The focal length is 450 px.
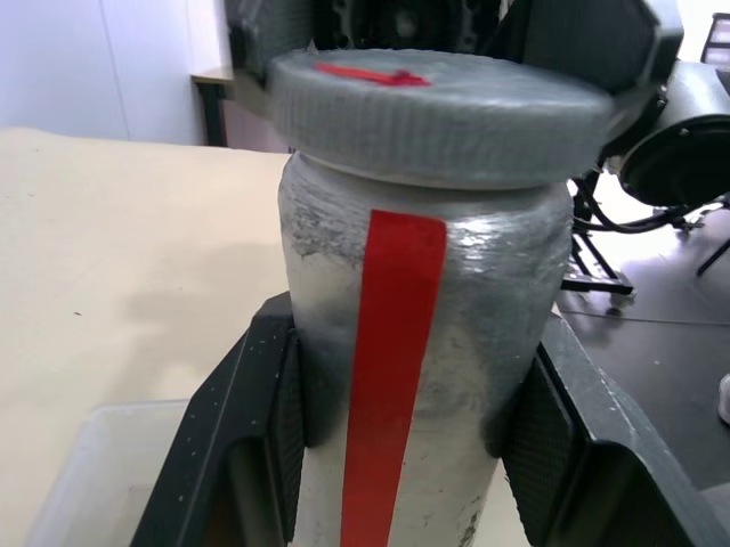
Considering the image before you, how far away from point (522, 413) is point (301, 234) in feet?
0.152

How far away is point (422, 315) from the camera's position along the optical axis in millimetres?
58

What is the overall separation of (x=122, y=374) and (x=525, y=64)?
283mm

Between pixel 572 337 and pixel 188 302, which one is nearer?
pixel 572 337

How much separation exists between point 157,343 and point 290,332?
0.263 m

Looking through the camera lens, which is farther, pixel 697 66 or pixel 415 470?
pixel 697 66

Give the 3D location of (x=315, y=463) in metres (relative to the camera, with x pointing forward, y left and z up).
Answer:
(0.080, 0.009, -0.034)

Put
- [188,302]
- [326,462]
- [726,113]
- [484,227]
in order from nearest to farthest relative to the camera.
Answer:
[484,227], [326,462], [726,113], [188,302]

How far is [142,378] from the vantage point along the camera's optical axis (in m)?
0.272

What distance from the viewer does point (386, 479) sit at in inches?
2.90

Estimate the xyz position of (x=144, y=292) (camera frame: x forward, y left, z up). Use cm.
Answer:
(35.0, 17.2, -1.4)

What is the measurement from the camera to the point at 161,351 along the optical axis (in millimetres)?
294

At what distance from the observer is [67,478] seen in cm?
20.6

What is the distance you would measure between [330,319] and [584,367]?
0.127 feet

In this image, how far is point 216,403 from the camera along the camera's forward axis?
2.43 inches

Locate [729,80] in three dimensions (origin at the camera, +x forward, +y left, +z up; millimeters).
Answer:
(247, -203, 109)

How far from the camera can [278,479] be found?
63 mm

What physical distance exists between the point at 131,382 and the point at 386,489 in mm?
243

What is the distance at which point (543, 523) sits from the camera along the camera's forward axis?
0.213ft

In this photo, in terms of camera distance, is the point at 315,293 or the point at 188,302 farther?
the point at 188,302

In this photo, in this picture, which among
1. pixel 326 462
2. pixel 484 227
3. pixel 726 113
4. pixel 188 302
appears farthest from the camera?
pixel 188 302

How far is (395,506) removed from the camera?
0.254ft
